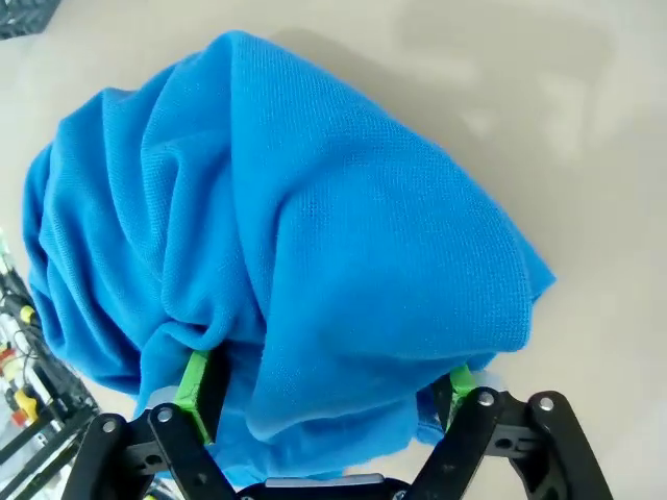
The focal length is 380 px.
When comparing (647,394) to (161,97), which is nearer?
(161,97)

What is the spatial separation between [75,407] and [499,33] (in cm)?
101.2

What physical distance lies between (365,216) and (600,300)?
0.109 metres

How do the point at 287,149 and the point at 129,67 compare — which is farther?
the point at 129,67

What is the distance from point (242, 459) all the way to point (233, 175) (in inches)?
3.86

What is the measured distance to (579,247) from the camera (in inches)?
4.83

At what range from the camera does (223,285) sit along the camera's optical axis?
9.9 cm

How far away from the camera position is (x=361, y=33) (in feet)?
0.408

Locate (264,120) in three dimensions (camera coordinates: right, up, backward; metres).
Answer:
(-0.017, 0.034, -0.089)

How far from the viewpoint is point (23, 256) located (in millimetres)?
292

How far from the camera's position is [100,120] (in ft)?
0.349

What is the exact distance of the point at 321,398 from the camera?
0.322 ft

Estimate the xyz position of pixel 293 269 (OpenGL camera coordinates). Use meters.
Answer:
(-0.010, -0.003, -0.092)

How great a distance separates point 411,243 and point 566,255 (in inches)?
3.12

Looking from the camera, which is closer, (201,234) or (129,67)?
(201,234)

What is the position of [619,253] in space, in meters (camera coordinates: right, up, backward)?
(0.110, 0.002, -0.117)

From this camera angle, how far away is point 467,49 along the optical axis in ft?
0.372

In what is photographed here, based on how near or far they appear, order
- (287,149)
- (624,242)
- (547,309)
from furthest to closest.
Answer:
(547,309) → (624,242) → (287,149)

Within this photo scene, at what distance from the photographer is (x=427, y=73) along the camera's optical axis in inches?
4.81

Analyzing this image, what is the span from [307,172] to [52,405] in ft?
3.154

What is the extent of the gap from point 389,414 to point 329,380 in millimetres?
30

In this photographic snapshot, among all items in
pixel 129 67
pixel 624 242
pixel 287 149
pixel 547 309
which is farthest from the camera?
pixel 129 67

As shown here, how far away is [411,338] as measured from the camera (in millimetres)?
92
